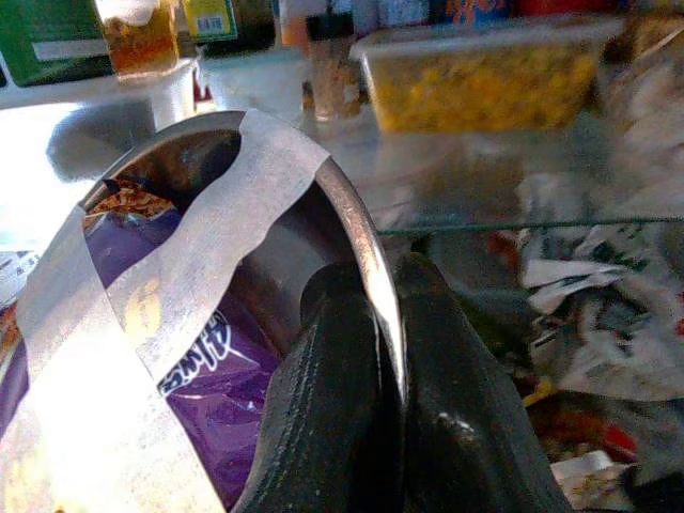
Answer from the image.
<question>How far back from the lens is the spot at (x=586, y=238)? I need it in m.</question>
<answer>The camera is 0.289 metres from the spot at (x=586, y=238).</answer>
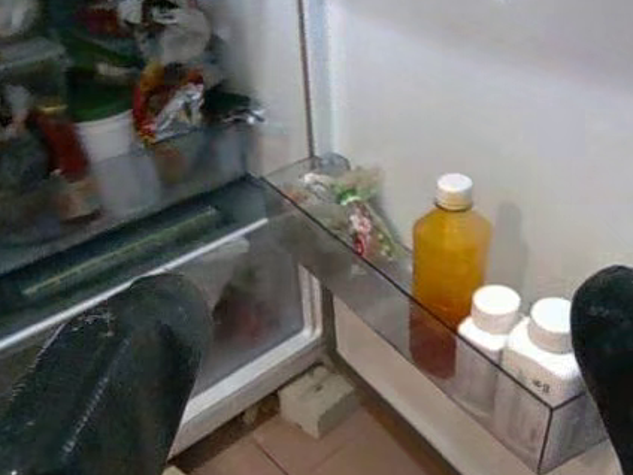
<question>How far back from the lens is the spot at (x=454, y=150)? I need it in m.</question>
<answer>The camera is 0.578 metres from the spot at (x=454, y=150).</answer>
